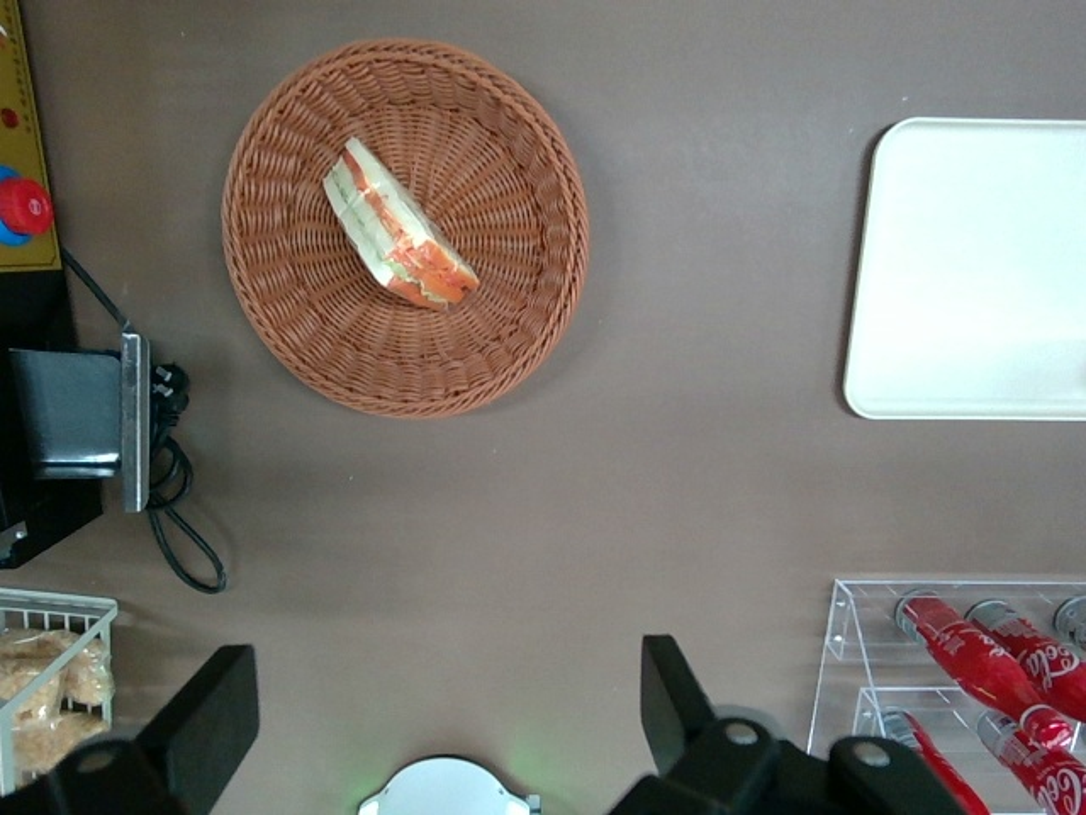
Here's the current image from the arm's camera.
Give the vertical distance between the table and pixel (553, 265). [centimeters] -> 3.7
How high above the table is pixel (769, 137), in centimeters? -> 0.0
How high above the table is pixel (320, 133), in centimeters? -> 1.6
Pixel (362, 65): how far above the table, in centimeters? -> 4.8
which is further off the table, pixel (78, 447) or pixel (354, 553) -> pixel (78, 447)
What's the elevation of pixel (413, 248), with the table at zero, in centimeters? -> 12.1
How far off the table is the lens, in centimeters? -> 60.1
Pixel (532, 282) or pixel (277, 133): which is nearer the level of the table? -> pixel (532, 282)
